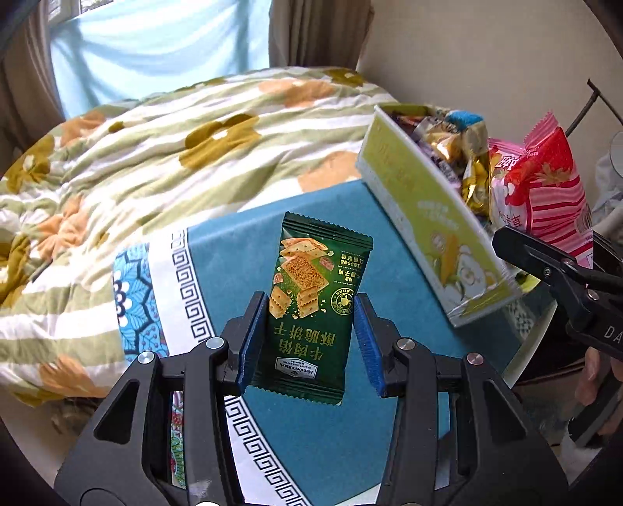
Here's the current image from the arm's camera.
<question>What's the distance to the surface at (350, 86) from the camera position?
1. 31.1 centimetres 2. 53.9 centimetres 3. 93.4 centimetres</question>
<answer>3. 93.4 centimetres</answer>
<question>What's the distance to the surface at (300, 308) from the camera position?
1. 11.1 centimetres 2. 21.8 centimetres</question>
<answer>1. 11.1 centimetres</answer>
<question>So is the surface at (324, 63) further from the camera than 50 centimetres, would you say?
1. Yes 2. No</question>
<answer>1. Yes</answer>
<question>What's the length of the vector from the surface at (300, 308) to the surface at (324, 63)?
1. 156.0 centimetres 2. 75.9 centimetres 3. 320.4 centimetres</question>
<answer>1. 156.0 centimetres</answer>
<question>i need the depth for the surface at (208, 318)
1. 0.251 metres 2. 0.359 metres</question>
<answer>1. 0.251 metres</answer>
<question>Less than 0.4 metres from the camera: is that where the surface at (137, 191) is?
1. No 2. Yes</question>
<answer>1. No</answer>
